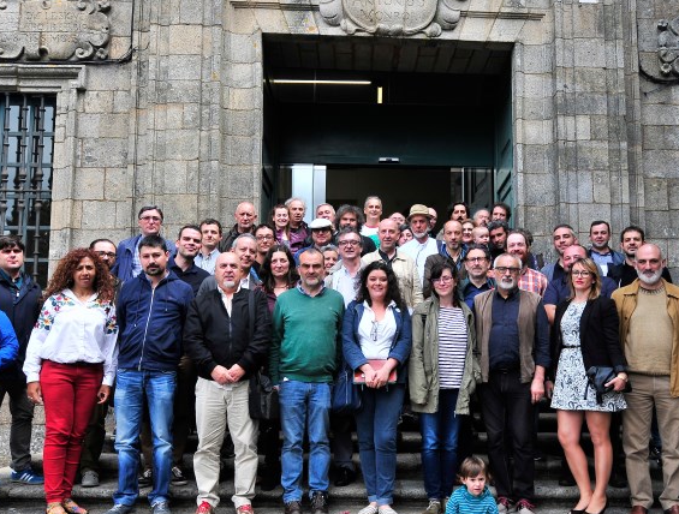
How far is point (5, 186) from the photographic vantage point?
9750 mm

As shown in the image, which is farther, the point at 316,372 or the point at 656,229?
the point at 656,229

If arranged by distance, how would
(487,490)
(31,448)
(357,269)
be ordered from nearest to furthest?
(487,490), (357,269), (31,448)

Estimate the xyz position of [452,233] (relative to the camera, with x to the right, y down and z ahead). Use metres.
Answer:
(1.06, -0.22, 7.58)

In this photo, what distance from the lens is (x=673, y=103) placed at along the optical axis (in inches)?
399

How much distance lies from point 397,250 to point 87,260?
2703 mm

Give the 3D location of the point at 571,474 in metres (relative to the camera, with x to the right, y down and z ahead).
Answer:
(1.90, 1.79, 6.58)

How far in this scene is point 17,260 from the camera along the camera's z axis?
6639 millimetres

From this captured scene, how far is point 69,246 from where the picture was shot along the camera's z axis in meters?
9.42

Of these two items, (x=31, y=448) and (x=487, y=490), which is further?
(x=31, y=448)

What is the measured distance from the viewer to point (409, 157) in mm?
11916

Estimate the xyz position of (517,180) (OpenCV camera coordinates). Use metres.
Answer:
(2.18, -0.94, 9.90)

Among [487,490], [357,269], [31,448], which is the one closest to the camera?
[487,490]

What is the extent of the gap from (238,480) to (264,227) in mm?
2498

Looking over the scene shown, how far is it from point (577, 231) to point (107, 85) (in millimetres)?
5914

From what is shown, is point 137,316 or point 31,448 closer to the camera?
point 137,316

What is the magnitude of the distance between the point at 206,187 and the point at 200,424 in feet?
13.4

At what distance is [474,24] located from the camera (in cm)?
1010

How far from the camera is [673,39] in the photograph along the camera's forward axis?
33.4 ft

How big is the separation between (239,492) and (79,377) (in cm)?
149

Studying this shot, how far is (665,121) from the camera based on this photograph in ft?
33.1

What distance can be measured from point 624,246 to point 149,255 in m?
4.24

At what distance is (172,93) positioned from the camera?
9506mm
